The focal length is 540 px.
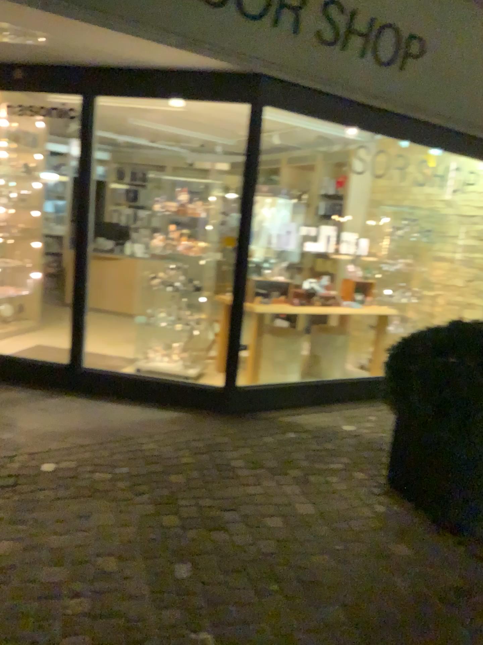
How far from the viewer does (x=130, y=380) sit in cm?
422

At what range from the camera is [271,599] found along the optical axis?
2064mm

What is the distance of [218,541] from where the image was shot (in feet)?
7.82

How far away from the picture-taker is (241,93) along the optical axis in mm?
3650

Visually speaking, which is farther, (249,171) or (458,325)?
(249,171)

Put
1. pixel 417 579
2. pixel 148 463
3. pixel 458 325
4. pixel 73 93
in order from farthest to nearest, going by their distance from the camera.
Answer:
1. pixel 73 93
2. pixel 148 463
3. pixel 458 325
4. pixel 417 579

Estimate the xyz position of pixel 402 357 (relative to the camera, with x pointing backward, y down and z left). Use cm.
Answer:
(-284, 22, -85)

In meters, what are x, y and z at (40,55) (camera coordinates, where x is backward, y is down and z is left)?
(-3.65, -1.76, 1.36)

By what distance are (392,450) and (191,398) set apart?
61.9 inches

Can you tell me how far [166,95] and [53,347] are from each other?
2180mm

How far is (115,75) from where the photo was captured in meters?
3.77

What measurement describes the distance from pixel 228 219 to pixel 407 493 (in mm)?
2909

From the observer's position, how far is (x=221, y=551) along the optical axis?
2.32 meters

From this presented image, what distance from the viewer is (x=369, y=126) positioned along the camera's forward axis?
4105 millimetres

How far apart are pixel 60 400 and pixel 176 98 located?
7.47ft

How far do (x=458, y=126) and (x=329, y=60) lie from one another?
143 centimetres

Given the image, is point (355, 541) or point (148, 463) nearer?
point (355, 541)

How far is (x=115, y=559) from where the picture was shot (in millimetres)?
2199

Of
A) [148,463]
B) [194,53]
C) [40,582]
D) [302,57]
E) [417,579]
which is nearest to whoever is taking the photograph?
[40,582]

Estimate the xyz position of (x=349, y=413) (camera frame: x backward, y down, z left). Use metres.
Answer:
(-4.20, 0.76, -0.85)

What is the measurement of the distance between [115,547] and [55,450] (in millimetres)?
976

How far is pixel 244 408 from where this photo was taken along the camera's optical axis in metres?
4.03

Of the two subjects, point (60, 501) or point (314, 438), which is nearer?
point (60, 501)
